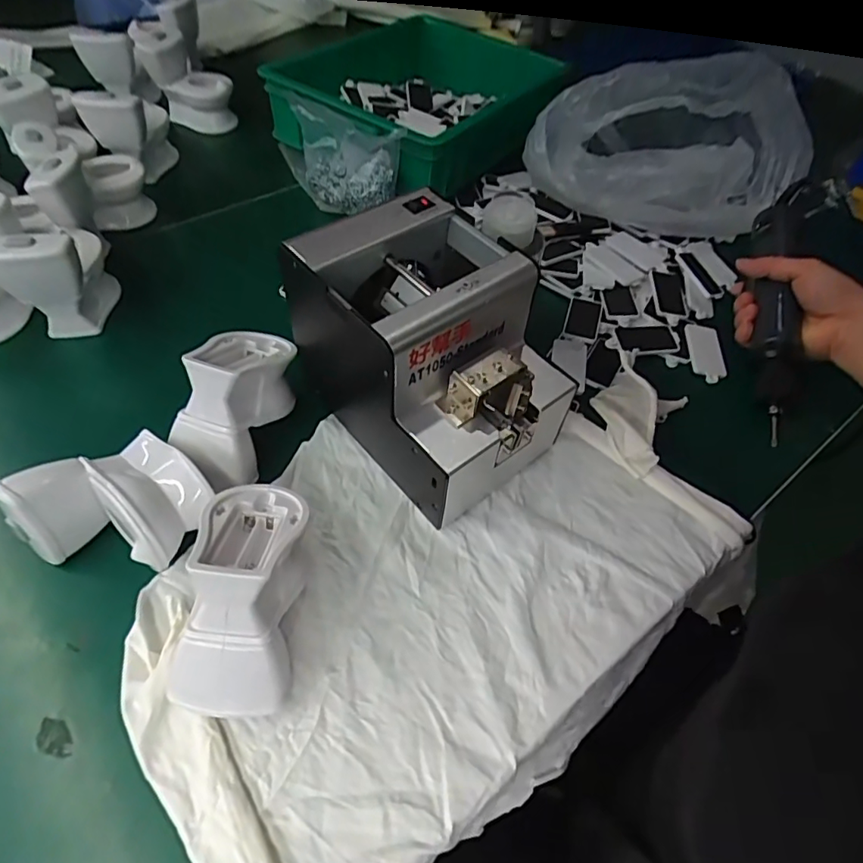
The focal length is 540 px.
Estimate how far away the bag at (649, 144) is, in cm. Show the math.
Edge pixels: (524, 166), (811, 137)
Actual size: about 31.6 cm
Apparent size = sqrt((811 - 524)^2 + (166 - 137)^2) = 288 px
Depth = focal length * actual size / apparent size = 540 * 31.6 / 288 = 59.2 cm
